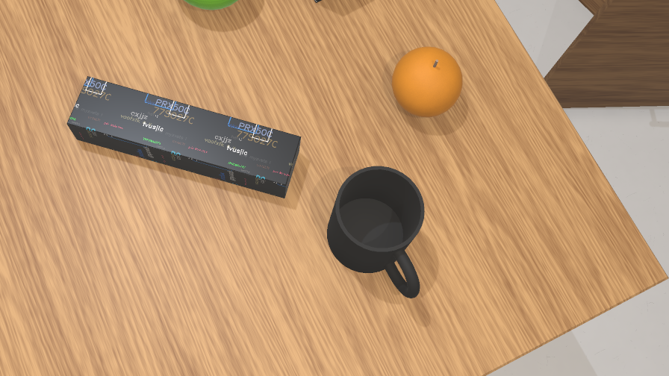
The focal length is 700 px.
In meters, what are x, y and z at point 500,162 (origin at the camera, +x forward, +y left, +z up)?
(0.669, -0.159, 0.025)

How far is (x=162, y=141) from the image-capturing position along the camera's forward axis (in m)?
0.60

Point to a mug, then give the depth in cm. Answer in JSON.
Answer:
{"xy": [378, 223], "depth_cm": 63.3}

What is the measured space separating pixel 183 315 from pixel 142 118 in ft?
0.57

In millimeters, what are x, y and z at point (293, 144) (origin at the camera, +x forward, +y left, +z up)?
(614, 36, 38)

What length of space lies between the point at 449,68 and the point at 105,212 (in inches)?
13.08

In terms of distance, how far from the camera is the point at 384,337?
604 millimetres

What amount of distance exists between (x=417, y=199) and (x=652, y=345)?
1080 mm

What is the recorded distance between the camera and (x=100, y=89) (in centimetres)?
61.3

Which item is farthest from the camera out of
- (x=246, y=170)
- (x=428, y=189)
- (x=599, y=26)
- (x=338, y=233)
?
(x=599, y=26)

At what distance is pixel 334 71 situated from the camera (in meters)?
0.68

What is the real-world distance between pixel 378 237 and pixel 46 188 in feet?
0.97

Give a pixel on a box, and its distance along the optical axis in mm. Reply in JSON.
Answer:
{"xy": [184, 136], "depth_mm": 607}

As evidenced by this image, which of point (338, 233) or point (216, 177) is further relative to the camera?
point (216, 177)

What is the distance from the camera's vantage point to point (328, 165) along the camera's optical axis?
0.65 meters

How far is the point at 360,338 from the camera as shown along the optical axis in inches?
23.69

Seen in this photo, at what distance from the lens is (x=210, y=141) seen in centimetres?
60.8

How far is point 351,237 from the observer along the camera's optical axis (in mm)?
547

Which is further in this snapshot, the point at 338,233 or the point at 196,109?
the point at 196,109
